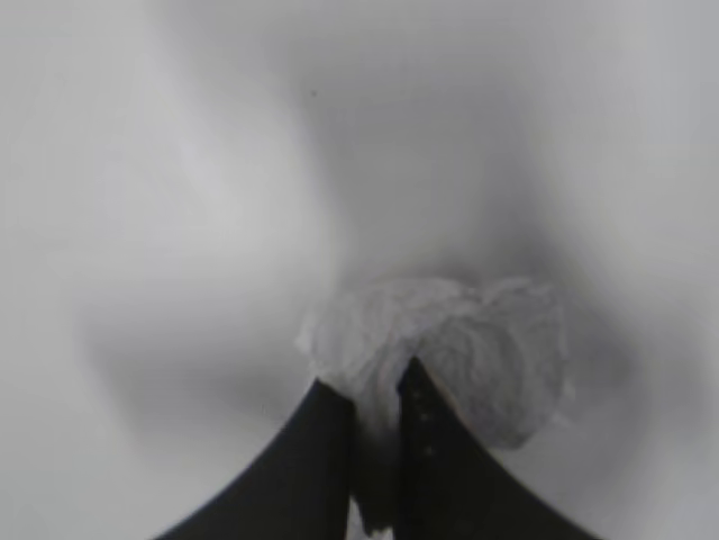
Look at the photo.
[request] How far is pixel (x=219, y=259) from where the picture was taken?
[reply] The camera is 129mm from pixel (x=219, y=259).
[request] How far is pixel (x=306, y=297) from where the picture was taken?
[reply] The camera is 132mm from pixel (x=306, y=297).
[request] How far is pixel (x=270, y=186) from where the picture was taken?
[reply] The camera is 124mm from pixel (x=270, y=186).
[request] How far is pixel (x=397, y=120) from where the picture was taken?
[reply] The camera is 120mm from pixel (x=397, y=120).
[request] How far is pixel (x=428, y=381) from where the picture was taken?
[reply] The camera is 106mm from pixel (x=428, y=381).
[request] How far is pixel (x=61, y=234) from where the picture was taken?
[reply] The camera is 126mm from pixel (x=61, y=234).
[request] What's the camera's distance to pixel (x=592, y=353)?
[reply] Pixel (x=592, y=353) sits about 139mm away.
